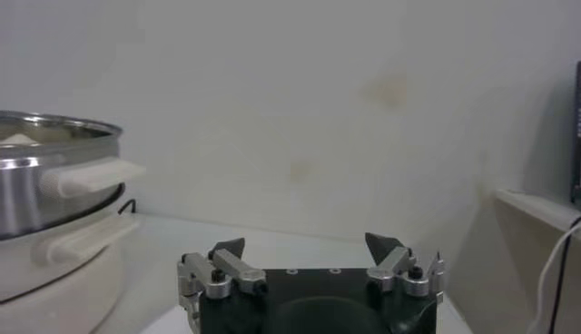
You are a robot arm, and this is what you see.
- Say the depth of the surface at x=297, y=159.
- 61.2 centimeters.
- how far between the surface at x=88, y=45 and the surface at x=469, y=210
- 84.2 centimeters.
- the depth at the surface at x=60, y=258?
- 25.0 centimeters.
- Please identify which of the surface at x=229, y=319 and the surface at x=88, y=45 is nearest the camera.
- The surface at x=229, y=319.
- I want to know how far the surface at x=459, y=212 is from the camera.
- 61.6 centimeters.
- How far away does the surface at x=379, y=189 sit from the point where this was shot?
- 61.5 centimeters.
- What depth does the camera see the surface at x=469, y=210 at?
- 61.3 centimeters.
